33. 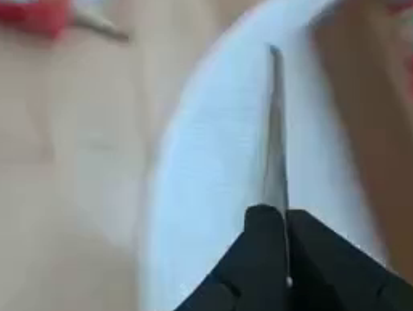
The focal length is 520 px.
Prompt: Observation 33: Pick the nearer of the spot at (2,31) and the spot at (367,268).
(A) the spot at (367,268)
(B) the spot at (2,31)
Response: (A)

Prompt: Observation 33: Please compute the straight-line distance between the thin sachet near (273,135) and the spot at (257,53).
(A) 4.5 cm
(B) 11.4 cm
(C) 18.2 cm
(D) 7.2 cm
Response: (A)

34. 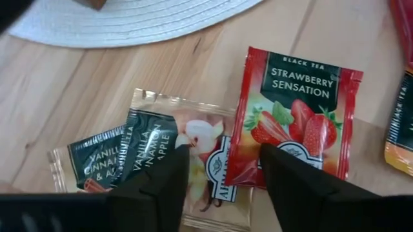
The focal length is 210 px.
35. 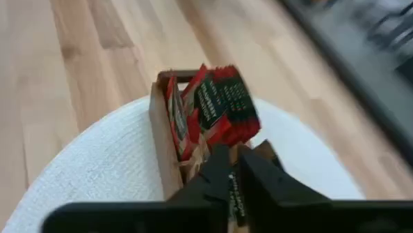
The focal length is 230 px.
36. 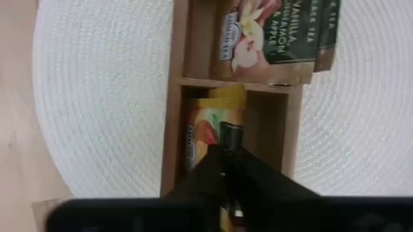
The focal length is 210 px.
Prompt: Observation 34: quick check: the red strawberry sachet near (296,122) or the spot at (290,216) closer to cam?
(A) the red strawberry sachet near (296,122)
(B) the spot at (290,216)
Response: (B)

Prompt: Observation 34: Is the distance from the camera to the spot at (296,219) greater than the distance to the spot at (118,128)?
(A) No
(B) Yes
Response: (A)

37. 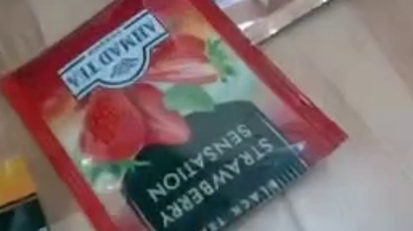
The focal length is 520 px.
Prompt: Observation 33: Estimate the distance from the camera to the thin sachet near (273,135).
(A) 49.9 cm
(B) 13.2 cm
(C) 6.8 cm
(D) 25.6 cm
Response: (D)

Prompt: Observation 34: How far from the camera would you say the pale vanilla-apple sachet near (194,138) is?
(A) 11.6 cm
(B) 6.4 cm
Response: (A)

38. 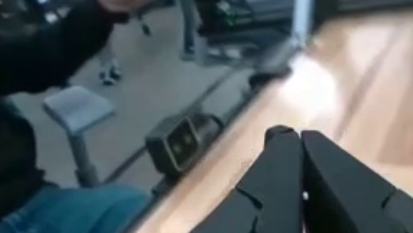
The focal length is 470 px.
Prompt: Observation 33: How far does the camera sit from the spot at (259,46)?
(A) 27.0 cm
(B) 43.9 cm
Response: (A)

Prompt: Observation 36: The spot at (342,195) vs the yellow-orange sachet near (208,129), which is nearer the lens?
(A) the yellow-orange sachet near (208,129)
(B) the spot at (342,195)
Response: (A)

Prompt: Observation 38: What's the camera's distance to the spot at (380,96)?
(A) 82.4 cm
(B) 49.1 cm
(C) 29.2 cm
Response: (B)

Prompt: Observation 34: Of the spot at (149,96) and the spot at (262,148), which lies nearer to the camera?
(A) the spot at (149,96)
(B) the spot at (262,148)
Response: (B)

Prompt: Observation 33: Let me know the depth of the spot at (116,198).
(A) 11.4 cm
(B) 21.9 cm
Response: (B)

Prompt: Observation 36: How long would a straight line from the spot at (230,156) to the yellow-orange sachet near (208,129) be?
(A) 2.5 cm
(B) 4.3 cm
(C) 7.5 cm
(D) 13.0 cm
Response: (A)

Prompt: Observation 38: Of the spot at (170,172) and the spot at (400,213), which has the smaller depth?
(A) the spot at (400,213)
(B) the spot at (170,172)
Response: (A)

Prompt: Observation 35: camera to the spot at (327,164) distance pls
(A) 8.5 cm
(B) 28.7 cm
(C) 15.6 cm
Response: (B)

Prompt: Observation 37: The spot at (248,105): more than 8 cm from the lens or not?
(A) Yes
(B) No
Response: (A)

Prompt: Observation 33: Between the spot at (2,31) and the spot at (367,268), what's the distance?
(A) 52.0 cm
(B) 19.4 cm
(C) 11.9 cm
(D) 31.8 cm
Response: (B)

